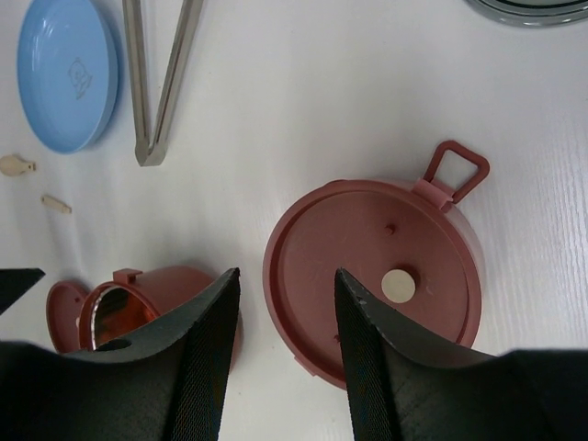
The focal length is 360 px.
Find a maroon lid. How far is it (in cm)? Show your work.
Position in the image: (380, 230)
Opposite edges: (265, 294), (475, 265)
Apparent size = sqrt((475 - 265)^2 + (294 - 265)^2) = 212 px
Actual size: about 14.4 cm
Depth = focal length * actual size / apparent size = 360 * 14.4 / 212 = 24.5 cm
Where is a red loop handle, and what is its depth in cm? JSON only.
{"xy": [454, 146], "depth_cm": 25.7}
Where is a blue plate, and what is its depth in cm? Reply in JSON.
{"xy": [68, 63], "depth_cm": 46.0}
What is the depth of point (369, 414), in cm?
8.1
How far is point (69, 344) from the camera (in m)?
0.551
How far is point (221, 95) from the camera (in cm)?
35.4
